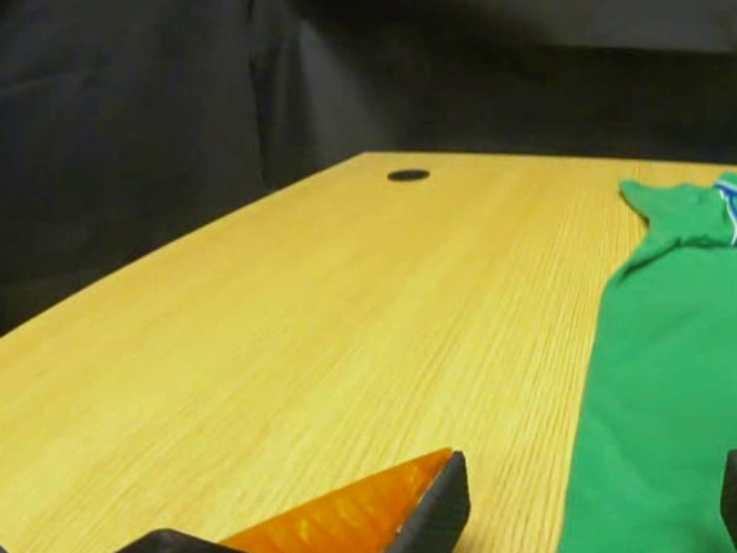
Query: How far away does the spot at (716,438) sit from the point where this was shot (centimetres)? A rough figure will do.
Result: 16
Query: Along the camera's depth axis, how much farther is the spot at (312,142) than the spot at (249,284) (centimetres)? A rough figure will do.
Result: 40
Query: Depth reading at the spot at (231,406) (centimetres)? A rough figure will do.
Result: 27
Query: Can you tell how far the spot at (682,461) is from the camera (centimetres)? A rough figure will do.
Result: 16
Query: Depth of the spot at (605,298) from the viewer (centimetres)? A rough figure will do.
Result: 29
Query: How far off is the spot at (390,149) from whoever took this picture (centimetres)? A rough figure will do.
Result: 75
